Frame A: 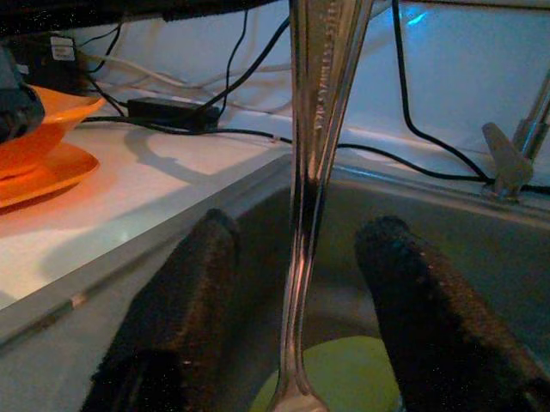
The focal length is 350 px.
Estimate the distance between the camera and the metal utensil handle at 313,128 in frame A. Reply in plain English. About 8.2 cm from the camera.
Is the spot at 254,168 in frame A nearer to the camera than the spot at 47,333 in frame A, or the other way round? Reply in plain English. Closer: the spot at 47,333 in frame A
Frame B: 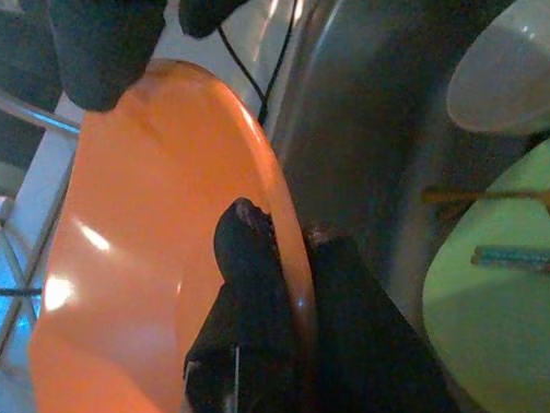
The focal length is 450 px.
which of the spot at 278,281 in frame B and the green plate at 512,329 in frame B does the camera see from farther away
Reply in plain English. The green plate at 512,329 in frame B is farther.
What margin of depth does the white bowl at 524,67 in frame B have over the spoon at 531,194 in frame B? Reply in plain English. by 5.2 cm
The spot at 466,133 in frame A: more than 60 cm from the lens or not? No
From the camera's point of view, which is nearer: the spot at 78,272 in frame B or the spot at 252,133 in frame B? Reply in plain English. The spot at 252,133 in frame B is nearer the lens.
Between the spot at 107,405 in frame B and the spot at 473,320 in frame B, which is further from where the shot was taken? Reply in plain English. The spot at 473,320 in frame B is the farther one.
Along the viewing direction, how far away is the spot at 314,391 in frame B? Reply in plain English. The depth is 6.6 cm.
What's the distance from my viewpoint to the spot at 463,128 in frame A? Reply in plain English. About 42.3 cm.
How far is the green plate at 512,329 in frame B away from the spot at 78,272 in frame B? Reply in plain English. About 29.0 cm.
